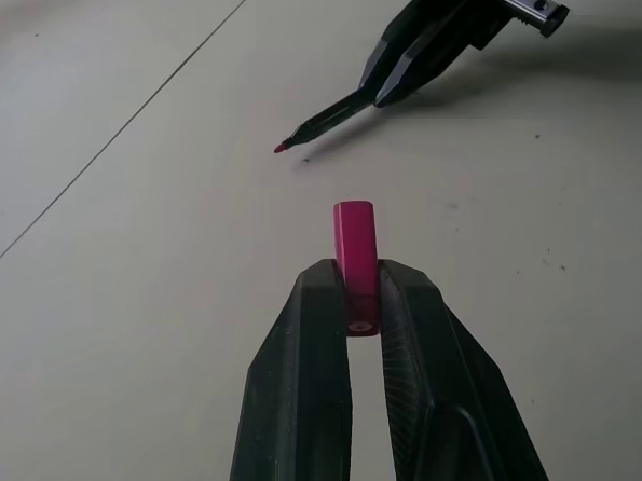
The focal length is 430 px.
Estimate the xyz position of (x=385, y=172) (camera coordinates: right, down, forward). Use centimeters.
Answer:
(2.8, -3.0, 18.8)

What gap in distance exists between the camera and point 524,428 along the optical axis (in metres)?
0.06

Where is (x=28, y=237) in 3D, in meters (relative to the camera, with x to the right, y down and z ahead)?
(-0.128, -0.001, 0.184)

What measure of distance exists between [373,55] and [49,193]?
0.17 meters

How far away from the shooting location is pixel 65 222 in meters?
0.19

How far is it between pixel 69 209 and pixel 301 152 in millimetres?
109

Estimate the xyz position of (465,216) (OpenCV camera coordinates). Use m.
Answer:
(0.058, -0.010, 0.171)

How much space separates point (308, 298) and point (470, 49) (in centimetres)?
21.7

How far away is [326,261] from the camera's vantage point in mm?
103

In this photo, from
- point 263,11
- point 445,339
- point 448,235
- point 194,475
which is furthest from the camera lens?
point 263,11

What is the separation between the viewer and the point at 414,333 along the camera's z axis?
0.07m

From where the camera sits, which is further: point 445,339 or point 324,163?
point 324,163

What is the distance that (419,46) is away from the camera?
0.20m

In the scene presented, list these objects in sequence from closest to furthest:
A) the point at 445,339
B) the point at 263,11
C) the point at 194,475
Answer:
1. the point at 445,339
2. the point at 194,475
3. the point at 263,11

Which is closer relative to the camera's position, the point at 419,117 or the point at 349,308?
the point at 349,308

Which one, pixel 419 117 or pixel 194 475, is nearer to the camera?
pixel 194 475

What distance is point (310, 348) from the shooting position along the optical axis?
66mm

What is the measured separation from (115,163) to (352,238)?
15.8 centimetres

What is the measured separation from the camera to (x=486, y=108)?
8.20 inches

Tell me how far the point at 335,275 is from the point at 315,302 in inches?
0.58

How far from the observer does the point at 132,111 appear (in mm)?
229

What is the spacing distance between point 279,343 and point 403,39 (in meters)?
0.18

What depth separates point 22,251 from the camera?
0.589 ft
